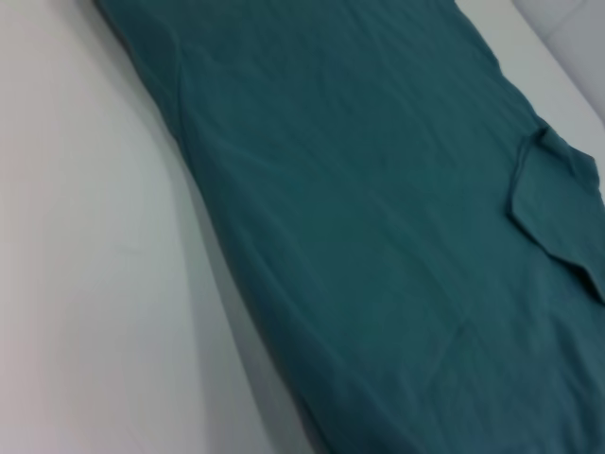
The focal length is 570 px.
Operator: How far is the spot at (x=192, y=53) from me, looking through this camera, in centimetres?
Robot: 31.4 centimetres
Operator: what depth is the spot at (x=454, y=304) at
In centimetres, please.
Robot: 32.2 centimetres
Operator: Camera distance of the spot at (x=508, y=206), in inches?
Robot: 17.4 inches
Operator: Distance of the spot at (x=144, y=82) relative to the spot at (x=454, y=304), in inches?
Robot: 7.9 inches
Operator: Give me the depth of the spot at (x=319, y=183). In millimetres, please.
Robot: 314 millimetres
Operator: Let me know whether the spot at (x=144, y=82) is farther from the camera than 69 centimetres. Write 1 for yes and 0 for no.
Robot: 0
